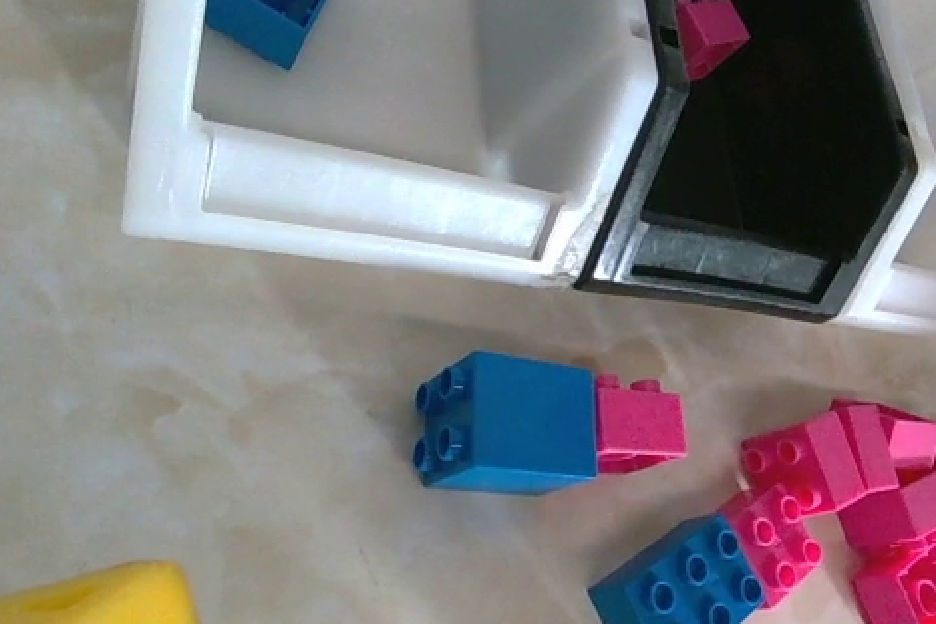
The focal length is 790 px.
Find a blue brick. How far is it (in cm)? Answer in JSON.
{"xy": [511, 422], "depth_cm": 20.6}
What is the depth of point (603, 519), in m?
0.25
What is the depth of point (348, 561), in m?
0.20
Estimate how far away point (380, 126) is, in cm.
24.9
